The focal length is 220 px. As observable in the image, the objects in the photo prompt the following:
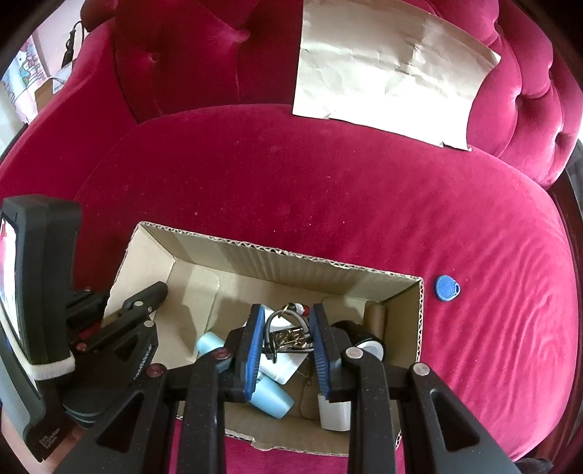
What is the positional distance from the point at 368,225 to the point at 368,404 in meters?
0.189

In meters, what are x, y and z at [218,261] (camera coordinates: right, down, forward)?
(-0.057, 0.007, 0.177)

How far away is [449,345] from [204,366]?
22.0 centimetres

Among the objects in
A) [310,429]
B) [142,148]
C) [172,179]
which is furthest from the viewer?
[142,148]

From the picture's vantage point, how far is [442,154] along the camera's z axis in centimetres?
26.0

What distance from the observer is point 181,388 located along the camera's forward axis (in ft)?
0.204

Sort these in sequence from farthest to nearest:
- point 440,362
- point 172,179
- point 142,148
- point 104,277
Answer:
point 142,148 > point 172,179 > point 104,277 > point 440,362

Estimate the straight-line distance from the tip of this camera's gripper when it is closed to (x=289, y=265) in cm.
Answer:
3.4

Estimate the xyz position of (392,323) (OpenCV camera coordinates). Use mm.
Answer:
(80, 54, 152)

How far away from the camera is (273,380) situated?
0.143 metres

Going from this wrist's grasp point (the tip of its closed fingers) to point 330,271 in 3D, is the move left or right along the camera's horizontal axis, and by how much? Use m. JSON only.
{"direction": "right", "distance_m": 0.026}

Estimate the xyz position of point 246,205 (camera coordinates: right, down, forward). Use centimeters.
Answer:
(-4.4, -4.9, 22.9)

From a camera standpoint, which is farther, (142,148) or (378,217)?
(142,148)

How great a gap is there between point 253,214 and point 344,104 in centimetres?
22.9

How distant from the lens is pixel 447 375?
0.506 feet

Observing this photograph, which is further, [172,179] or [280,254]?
[172,179]

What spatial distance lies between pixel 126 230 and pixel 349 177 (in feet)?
0.907

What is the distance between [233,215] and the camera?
0.739 feet

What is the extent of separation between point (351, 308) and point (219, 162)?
228mm

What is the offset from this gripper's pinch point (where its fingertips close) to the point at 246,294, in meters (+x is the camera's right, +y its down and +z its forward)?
(-0.038, 0.000, 0.062)

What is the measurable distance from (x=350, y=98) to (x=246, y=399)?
0.371m

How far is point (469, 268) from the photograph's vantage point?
0.192 metres

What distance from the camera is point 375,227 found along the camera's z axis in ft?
0.706

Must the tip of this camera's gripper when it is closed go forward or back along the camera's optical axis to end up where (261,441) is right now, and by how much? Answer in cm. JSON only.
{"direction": "back", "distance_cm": 3.6}

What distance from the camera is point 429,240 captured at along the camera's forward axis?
20.8 centimetres

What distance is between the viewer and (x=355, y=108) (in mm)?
279

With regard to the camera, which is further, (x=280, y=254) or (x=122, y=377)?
(x=280, y=254)
